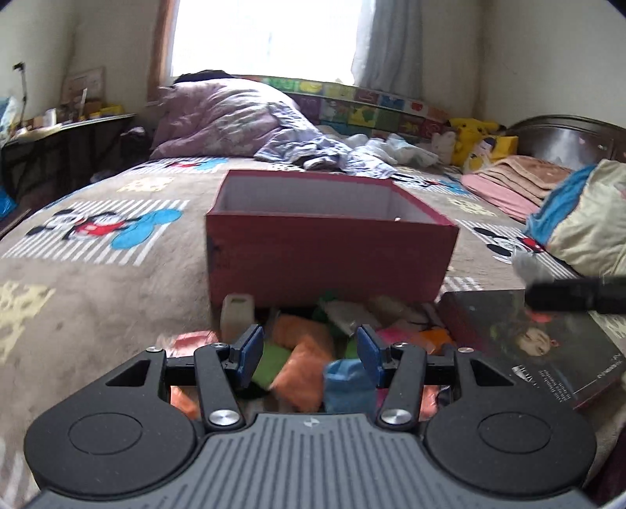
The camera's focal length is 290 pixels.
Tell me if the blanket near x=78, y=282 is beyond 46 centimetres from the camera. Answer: No.
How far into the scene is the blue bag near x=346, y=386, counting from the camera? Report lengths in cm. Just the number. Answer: 20.1
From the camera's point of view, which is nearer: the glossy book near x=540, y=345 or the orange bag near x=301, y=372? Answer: orange bag
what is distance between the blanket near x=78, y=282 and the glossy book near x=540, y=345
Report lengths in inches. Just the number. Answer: 22.2
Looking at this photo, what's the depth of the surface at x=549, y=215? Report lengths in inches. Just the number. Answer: 24.4
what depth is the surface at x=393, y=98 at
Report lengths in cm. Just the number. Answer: 157.0
